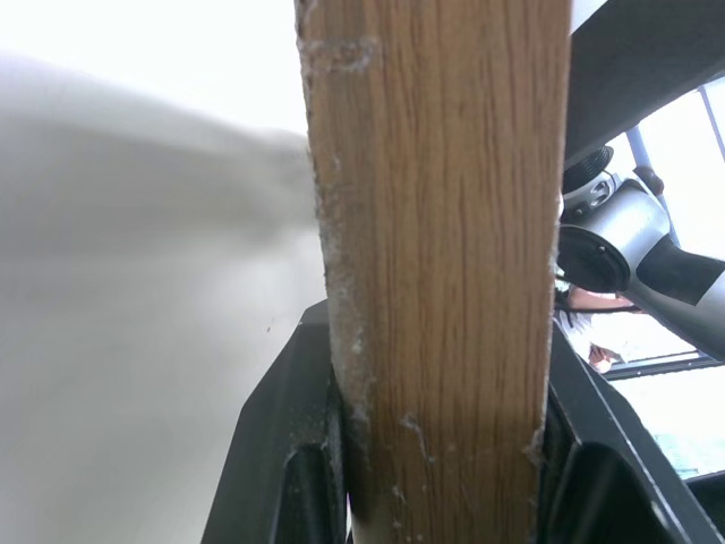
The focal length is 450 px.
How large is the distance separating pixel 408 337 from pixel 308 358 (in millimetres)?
20

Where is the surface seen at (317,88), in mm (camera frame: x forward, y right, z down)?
(52, -5, -22)

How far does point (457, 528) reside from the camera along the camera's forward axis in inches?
2.40

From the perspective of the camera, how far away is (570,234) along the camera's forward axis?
0.995ft

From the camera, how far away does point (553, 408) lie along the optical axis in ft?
0.20

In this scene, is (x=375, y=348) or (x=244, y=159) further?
(x=244, y=159)

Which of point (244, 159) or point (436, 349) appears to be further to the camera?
point (244, 159)

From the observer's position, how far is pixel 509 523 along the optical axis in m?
0.06

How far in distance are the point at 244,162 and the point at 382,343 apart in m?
0.20

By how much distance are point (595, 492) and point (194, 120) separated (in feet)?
0.68

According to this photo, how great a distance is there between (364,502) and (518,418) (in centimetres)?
2.5

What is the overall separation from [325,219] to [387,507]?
0.04 m

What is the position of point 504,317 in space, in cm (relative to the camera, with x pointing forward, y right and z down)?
(5.4, 1.7, 0.5)

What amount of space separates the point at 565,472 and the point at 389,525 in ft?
0.08

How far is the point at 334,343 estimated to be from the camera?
6.0cm

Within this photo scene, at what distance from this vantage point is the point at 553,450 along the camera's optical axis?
0.190ft

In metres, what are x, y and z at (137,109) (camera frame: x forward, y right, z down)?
(0.180, -0.091, -0.067)

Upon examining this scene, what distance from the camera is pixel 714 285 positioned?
0.28m

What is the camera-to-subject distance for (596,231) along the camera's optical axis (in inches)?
11.54

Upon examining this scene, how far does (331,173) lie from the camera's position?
0.05m
